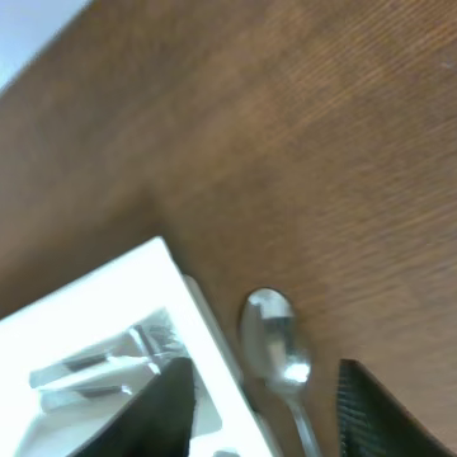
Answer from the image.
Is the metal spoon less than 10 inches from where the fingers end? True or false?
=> True.
